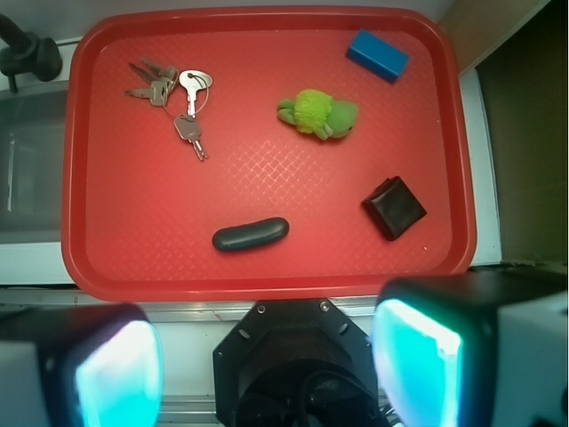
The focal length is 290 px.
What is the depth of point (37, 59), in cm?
27.9
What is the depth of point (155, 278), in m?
0.276
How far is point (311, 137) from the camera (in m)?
0.285
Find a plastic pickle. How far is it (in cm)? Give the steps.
Position in the image: (251, 235)
Edge pixels: (212, 244), (288, 227)
Span in the image = √((288 - 212)² + (244 - 227)²) = 78 px
Physical span ≈ 7.0 cm
Distance from the camera = focal length × physical span / span in the image = 290 × 7.0 / 78 = 26.0 cm
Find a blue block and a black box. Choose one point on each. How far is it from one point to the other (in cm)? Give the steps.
Blue block: pixel (378, 55), depth ≈ 28.2 cm
Black box: pixel (393, 207), depth ≈ 26.7 cm
Difference in the image plane ≈ 15.1 cm
Depth difference = 28.2 - 26.7 = 1.5 cm
Straight-line distance = √(difference in the image plane² + depth difference²) = √(15.1² + 1.5²) = 15.2 cm
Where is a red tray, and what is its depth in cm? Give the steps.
Position in the image: (90, 160)
Edge pixels: (65, 157), (467, 150)
Span in the image = √((467 - 65)² + (157 - 150)²) = 402 px
Physical span ≈ 38.8 cm
Distance from the camera = focal length × physical span / span in the image = 290 × 38.8 / 402 = 28.0 cm
